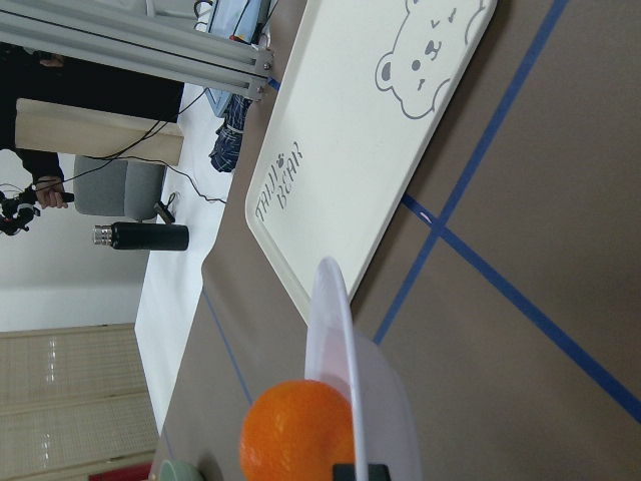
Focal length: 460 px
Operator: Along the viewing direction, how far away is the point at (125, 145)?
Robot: around 124.6 centimetres
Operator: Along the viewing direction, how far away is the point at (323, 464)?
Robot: around 17.5 centimetres
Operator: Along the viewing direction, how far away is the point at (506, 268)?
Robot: around 32.9 centimetres
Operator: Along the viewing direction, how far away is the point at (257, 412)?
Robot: around 19.8 centimetres
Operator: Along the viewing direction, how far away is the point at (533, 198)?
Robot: around 31.4 centimetres
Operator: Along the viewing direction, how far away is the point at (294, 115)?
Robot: around 57.6 centimetres
